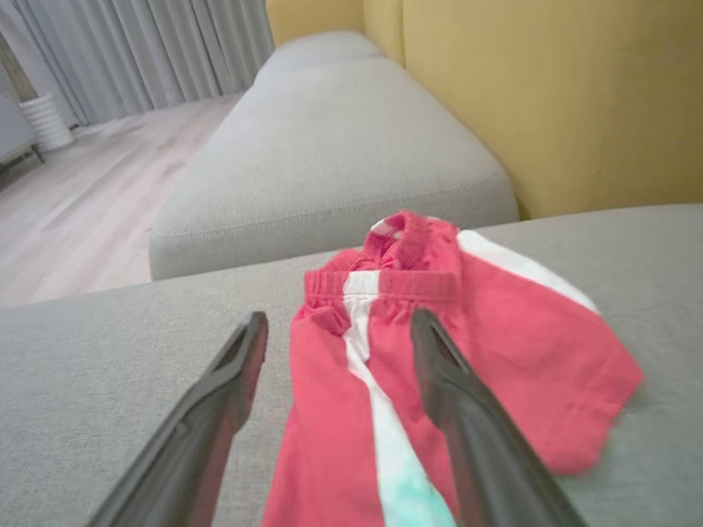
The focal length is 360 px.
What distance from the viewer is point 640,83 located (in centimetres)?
37.7

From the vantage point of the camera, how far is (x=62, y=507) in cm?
16.4

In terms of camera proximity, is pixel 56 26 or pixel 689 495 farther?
pixel 56 26

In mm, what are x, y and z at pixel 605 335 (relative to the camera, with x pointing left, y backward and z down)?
(-134, -193, 38)

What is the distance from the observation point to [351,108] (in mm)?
760

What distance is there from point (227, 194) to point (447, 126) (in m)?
0.387

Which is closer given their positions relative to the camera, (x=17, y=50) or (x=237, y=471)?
(x=237, y=471)

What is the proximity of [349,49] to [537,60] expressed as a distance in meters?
1.279

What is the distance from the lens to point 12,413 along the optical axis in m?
0.221

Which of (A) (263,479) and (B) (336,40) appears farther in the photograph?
(B) (336,40)

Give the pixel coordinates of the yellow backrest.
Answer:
(597,94)

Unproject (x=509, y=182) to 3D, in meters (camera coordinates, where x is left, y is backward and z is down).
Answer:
(-0.224, -0.535, -0.114)

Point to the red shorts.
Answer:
(508,365)

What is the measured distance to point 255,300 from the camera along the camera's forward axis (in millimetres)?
290

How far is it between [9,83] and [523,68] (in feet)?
11.795

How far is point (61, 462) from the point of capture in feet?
0.607

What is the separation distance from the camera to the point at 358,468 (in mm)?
132

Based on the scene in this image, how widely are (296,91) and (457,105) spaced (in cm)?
42.3

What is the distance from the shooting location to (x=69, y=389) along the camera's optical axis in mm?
231
